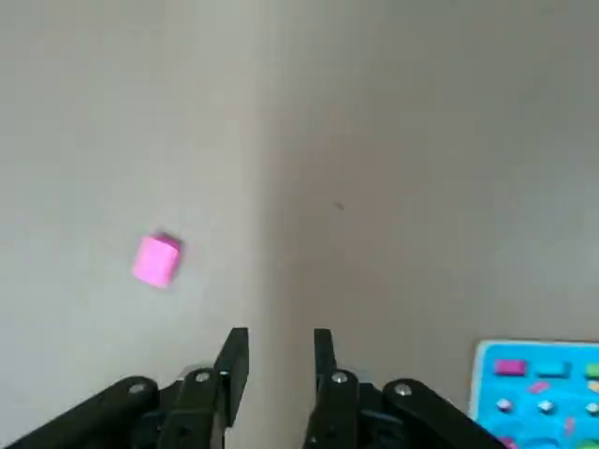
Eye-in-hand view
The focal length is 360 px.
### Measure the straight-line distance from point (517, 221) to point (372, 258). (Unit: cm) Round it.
11

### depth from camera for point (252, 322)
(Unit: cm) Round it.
29

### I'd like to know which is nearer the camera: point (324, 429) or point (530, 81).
point (324, 429)

